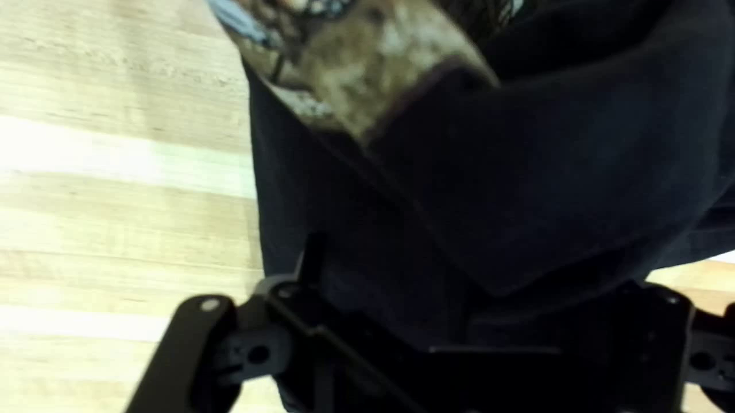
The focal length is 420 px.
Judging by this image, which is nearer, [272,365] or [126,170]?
[272,365]

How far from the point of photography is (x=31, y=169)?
196 mm

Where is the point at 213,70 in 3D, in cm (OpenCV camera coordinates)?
(-6.5, -5.7, 17.6)

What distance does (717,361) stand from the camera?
4.39 inches

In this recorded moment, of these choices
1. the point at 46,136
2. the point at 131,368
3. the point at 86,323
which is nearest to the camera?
the point at 46,136

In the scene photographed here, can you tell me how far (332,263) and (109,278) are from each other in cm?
16.2

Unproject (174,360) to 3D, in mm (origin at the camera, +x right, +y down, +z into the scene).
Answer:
(-39, 31, 86)

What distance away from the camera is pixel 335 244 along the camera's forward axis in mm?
153

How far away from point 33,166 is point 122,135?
4.7cm

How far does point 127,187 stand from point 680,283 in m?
0.360

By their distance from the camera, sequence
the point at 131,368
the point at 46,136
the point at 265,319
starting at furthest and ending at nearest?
the point at 131,368, the point at 46,136, the point at 265,319

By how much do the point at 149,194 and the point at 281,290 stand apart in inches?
5.29

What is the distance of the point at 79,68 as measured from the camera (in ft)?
0.558

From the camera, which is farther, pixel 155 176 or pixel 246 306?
pixel 155 176

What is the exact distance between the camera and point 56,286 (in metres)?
0.243

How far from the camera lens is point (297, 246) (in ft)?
0.541

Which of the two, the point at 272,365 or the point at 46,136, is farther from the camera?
the point at 46,136

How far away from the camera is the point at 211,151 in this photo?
200 mm

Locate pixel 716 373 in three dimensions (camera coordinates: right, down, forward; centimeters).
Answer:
(9.3, 4.4, 11.2)

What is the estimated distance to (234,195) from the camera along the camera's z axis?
0.711ft

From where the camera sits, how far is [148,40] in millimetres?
166

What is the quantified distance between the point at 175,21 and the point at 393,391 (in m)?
0.158

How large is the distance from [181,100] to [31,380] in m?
0.257
